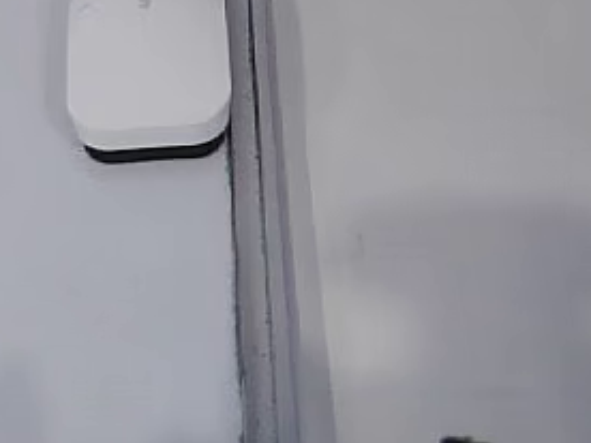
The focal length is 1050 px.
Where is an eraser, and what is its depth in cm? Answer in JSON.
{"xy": [148, 31], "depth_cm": 39.9}
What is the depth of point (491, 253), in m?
0.376
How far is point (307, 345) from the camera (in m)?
0.358
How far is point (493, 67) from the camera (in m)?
0.430
